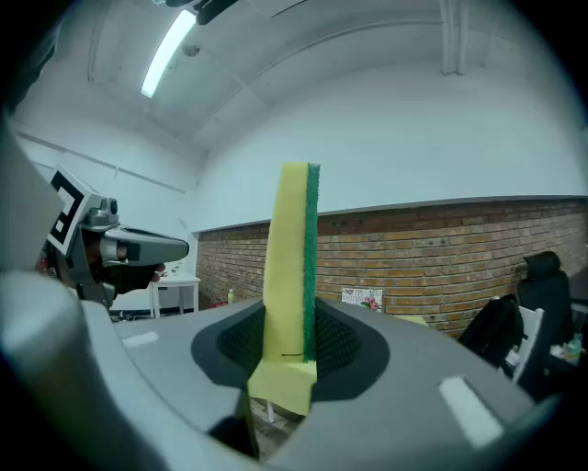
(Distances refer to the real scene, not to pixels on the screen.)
Please give distance of pixel x=190, y=231 from pixel x=189, y=145.

~1.738 m.

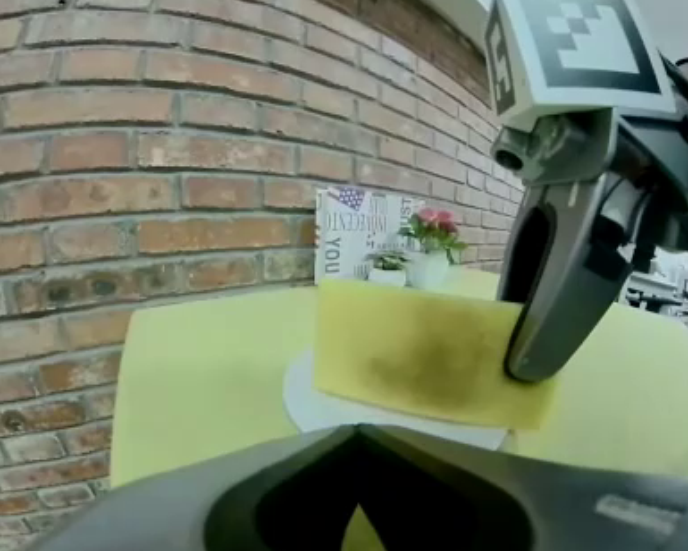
Please give distance of pixel x=311, y=183 from pixel x=254, y=186.

~0.102 m.

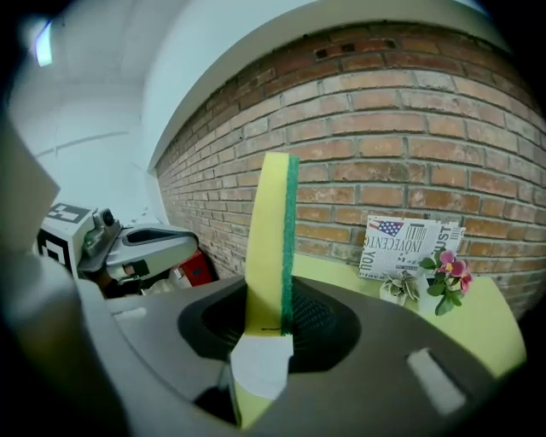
Please give distance of pixel x=226, y=243 from pixel x=296, y=304.

~0.730 m.

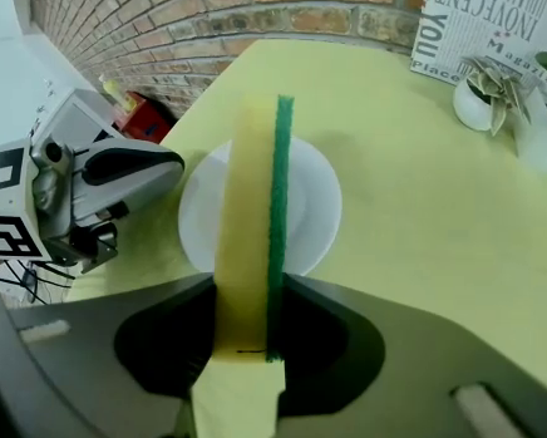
Please give distance of pixel x=151, y=26 from pixel x=366, y=54.

~0.594 m.

